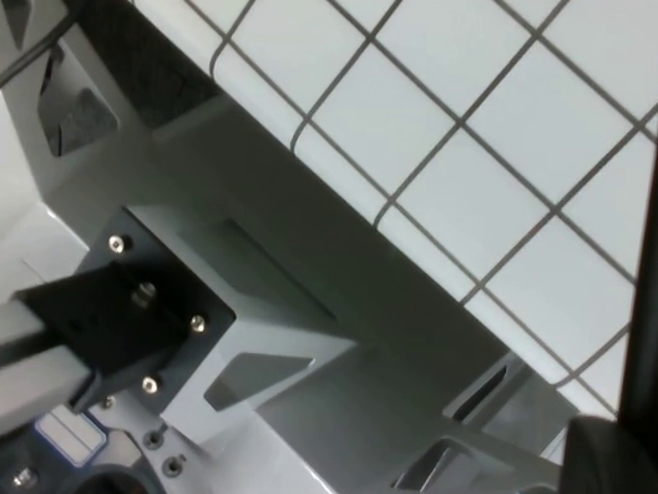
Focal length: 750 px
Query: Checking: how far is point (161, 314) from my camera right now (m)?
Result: 0.383 metres
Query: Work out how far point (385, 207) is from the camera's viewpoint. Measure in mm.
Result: 352 millimetres
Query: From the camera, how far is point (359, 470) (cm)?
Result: 54.4 centimetres
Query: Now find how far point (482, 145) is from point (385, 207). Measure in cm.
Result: 5.3 centimetres
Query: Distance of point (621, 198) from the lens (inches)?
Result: 12.3 inches
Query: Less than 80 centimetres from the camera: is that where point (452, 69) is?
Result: yes
